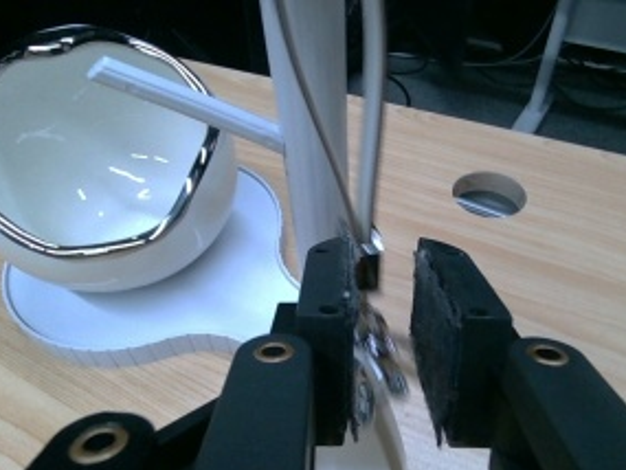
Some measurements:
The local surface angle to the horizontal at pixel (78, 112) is 79°.
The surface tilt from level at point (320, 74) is 84°.
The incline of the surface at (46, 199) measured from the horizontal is 60°.
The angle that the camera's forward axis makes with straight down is 46°.
